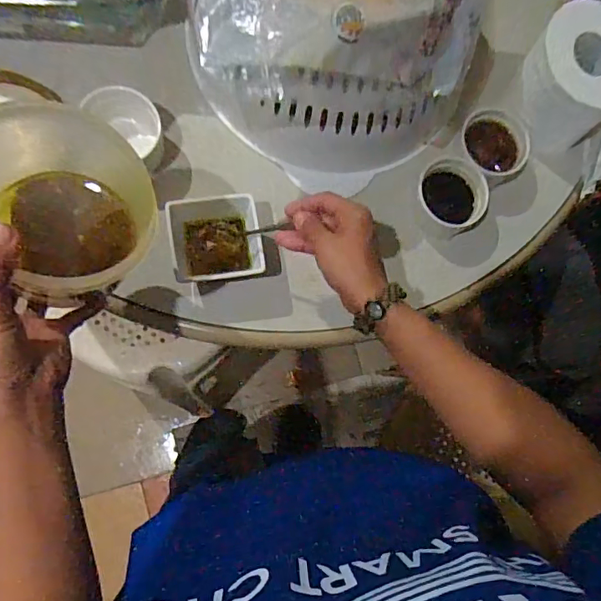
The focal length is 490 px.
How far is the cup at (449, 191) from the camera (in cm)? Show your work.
Opposite edges: (451, 157), (451, 233)
True size ~ 8.4 cm
Size in pixels = 233 - 157 = 76 px
Distance = focal length * true size / size in pixels = 490 * 8.4 / 76 = 54.2 cm
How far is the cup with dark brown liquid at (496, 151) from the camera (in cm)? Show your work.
Opposite edges: (494, 110), (494, 183)
True size ~ 8.3 cm
Size in pixels = 183 - 110 = 73 px
Distance = focal length * true size / size in pixels = 490 * 8.3 / 73 = 55.7 cm
